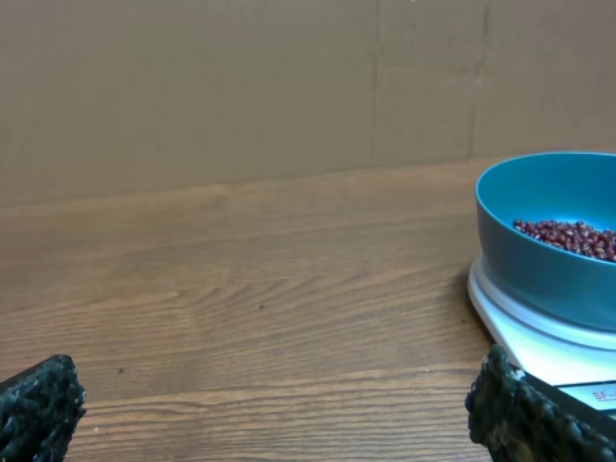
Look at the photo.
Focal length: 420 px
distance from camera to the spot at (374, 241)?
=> roughly 45.1cm
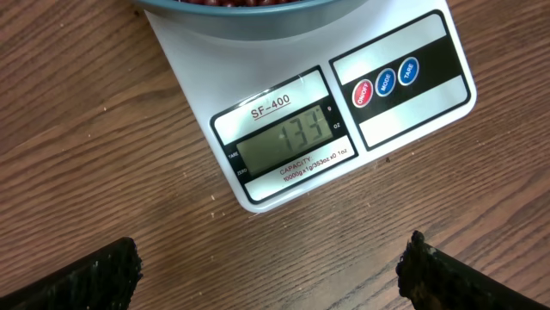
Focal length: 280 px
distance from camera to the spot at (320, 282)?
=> roughly 17.7cm
